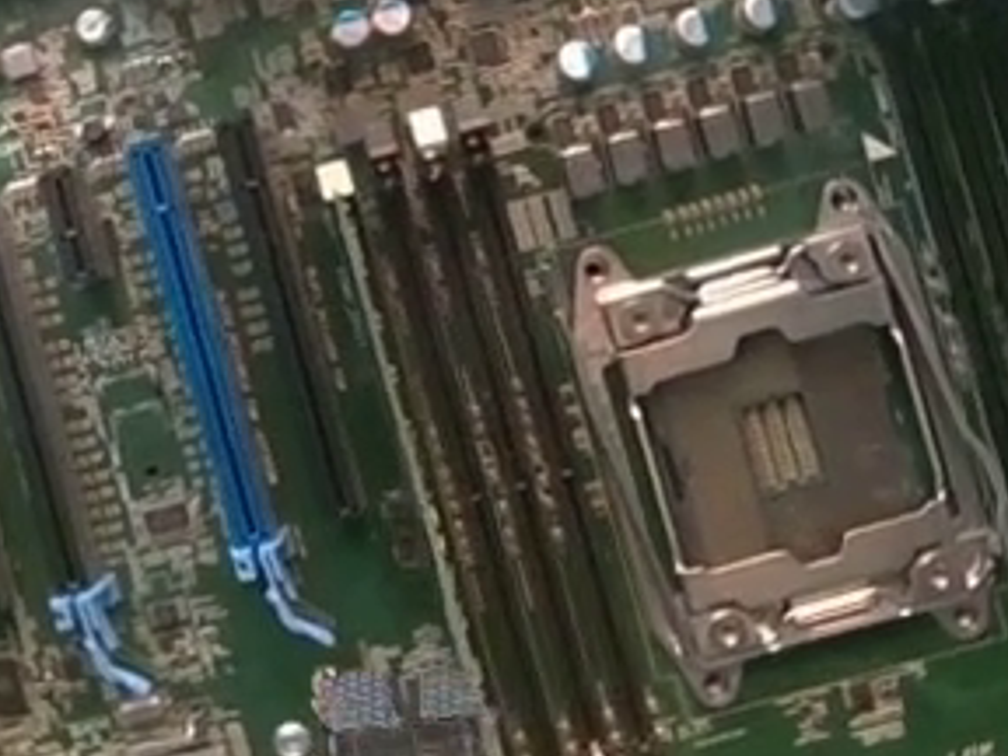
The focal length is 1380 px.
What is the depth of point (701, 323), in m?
0.296
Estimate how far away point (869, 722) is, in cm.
30.0
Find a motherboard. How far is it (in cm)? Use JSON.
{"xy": [607, 327], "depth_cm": 30.3}
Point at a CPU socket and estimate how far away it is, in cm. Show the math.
Pixel: (796, 481)
Edges: (742, 257), (842, 633)
Size in the image = √((842 − 742)² + (633 − 257)²) = 389 px
True size ≈ 8.3 cm
Depth = focal length × true size ÷ size in the image = 1380 × 8.3 ÷ 389 = 29.4 cm
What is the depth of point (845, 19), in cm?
30.1
